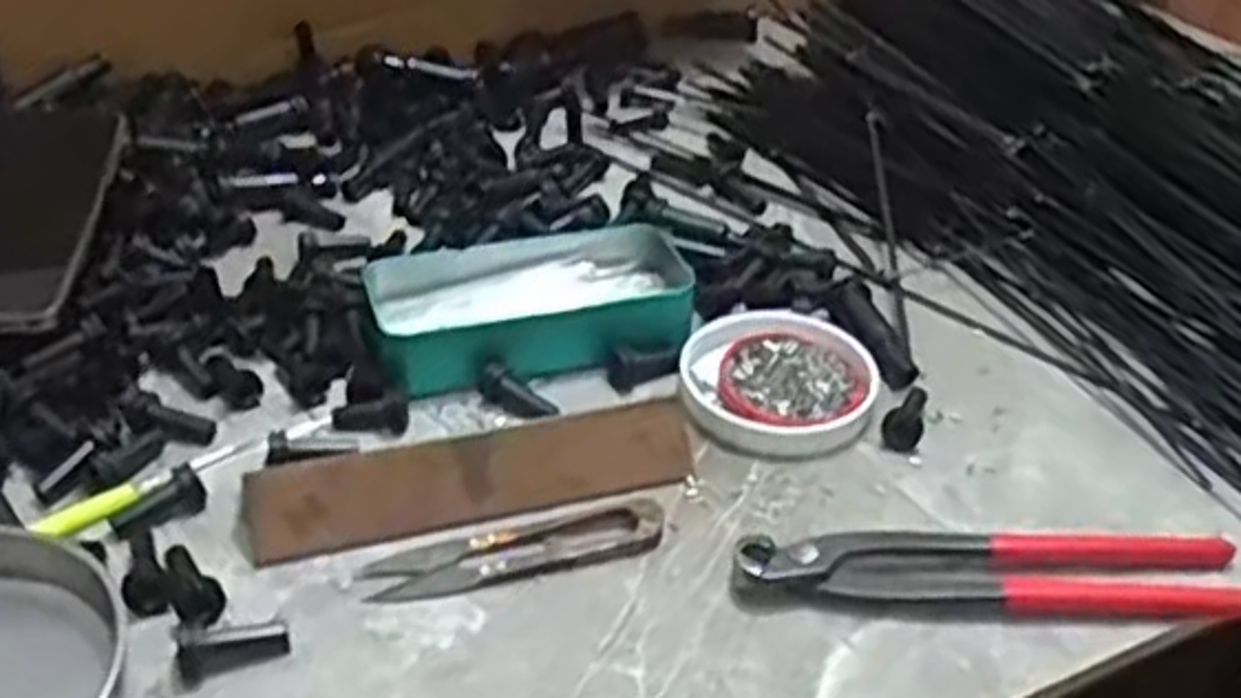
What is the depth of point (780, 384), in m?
0.56
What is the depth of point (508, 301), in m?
0.59
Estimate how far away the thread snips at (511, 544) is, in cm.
48.8
